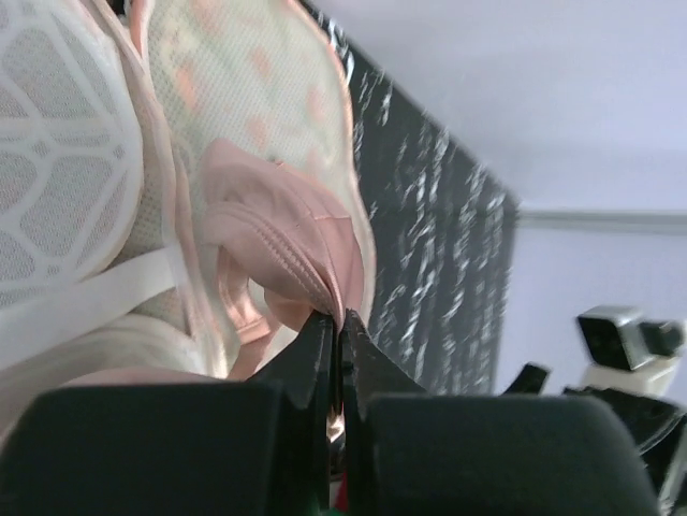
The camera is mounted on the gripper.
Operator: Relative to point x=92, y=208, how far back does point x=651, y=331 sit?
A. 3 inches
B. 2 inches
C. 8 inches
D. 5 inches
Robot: A
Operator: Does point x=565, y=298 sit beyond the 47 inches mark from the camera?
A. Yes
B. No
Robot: B
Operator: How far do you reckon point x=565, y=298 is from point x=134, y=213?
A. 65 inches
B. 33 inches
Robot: B
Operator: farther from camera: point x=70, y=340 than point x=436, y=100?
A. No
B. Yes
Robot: A
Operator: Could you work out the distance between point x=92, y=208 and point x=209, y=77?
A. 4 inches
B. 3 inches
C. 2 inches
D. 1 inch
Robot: A
